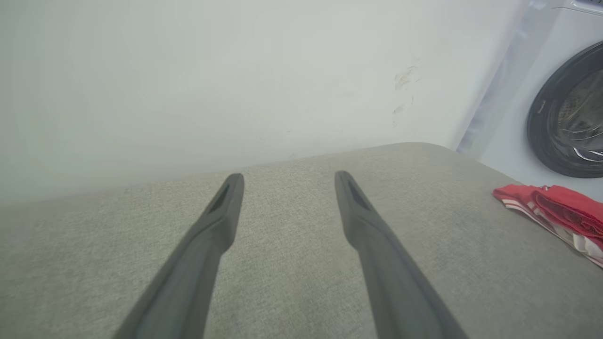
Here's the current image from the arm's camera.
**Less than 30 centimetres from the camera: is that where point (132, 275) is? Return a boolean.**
true

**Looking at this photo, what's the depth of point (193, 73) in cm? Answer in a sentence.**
The distance between the lens and point (193, 73) is 40.3 centimetres.

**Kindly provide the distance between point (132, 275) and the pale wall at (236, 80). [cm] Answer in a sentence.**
From point (132, 275) to the pale wall at (236, 80) it is 36.2 centimetres.

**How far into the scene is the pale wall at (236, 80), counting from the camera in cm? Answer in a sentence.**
The camera is separated from the pale wall at (236, 80) by 44.4 centimetres.

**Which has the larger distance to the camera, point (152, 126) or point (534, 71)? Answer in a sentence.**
From the camera's viewpoint, the farther of point (152, 126) and point (534, 71) is point (534, 71).

